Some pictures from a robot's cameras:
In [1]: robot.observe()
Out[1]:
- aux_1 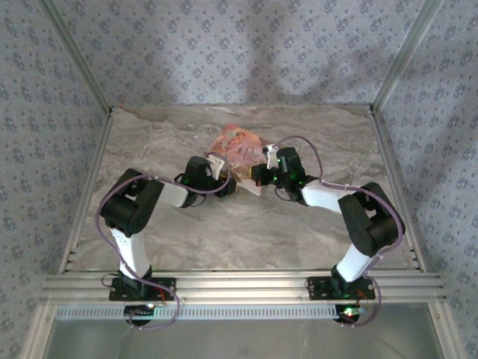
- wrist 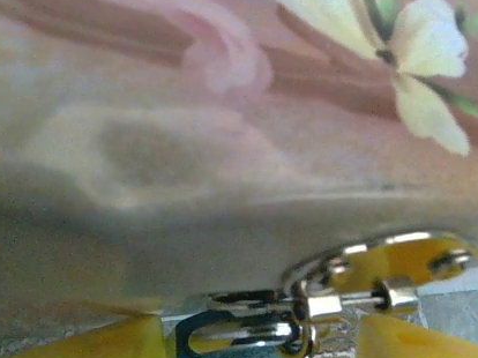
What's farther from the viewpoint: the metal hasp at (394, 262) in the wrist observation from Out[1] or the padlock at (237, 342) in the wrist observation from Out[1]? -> The padlock, by depth.
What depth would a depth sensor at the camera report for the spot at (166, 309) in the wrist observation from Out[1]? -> It's roughly 3.7 inches from the lens.
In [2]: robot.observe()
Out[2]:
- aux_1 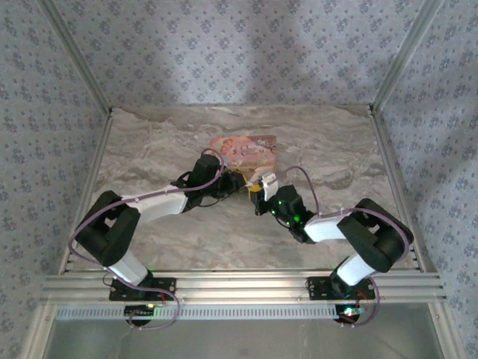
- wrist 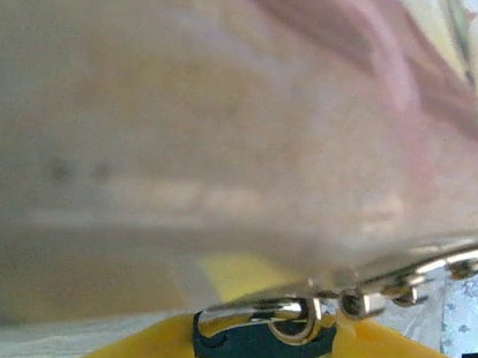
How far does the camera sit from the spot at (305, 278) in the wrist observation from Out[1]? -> The depth is 2.7 inches.
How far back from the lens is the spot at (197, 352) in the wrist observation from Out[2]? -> Looks like 3.2 inches.
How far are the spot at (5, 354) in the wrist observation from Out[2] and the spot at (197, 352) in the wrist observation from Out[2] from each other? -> Straight line: 4.1 inches.
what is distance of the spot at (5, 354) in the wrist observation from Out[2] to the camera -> Close to 6.0 inches.
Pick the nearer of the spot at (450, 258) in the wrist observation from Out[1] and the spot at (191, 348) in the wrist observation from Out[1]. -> That's the spot at (450, 258) in the wrist observation from Out[1].
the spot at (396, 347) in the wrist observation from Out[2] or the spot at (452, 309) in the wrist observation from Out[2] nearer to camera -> The spot at (396, 347) in the wrist observation from Out[2], I think.
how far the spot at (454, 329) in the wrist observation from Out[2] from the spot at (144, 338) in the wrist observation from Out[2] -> 26.3 inches or so.
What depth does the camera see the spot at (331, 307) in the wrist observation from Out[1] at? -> The camera is 3.0 inches from the spot at (331, 307) in the wrist observation from Out[1].
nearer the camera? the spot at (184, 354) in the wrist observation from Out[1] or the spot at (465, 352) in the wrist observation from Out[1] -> Should be the spot at (465, 352) in the wrist observation from Out[1].
